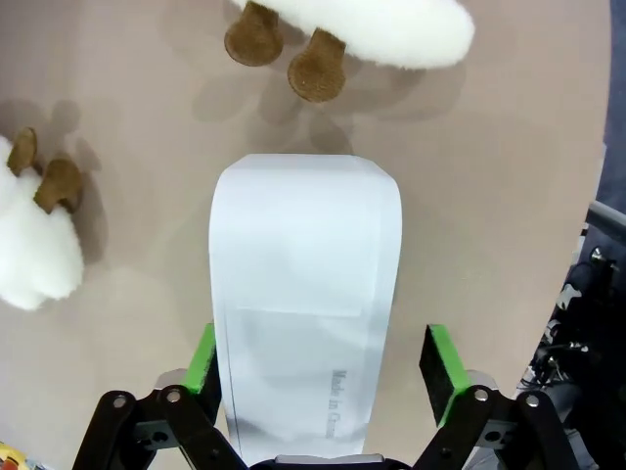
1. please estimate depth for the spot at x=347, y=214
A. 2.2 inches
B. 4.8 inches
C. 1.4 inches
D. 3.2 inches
D
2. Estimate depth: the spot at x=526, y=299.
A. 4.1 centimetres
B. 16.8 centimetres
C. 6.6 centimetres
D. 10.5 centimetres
B
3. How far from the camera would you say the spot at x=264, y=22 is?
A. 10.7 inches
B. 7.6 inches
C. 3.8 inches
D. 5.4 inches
C
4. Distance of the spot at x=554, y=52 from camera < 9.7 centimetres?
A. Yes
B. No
B
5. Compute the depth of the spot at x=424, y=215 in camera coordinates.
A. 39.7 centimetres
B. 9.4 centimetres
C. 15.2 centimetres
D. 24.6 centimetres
C
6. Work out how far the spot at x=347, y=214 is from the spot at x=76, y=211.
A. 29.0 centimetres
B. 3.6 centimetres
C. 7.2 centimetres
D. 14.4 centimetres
D
